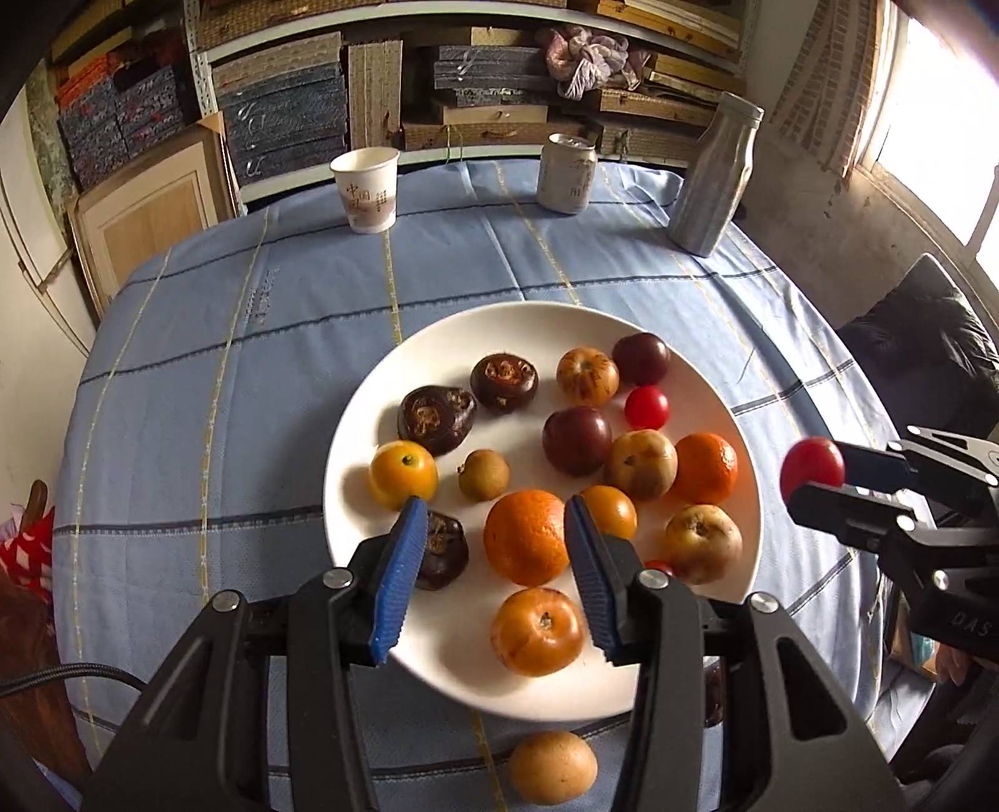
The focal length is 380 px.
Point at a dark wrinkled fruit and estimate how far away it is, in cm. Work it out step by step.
Position in the image: (435, 415)
Edge pixels: (403, 398), (468, 433)
Span in pixels = sqrt((468 - 403)^2 + (433 - 398)^2) = 74 px
Real span: about 4.2 cm
Distance from the camera = focal length * real span / span in pixels = 380 * 4.2 / 74 = 21.6 cm
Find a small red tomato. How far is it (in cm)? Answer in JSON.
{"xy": [647, 407], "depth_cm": 22.7}
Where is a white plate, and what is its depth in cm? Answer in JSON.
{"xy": [445, 646], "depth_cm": 16.0}
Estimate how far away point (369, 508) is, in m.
0.20
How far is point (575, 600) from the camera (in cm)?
18.5
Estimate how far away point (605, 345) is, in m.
0.26
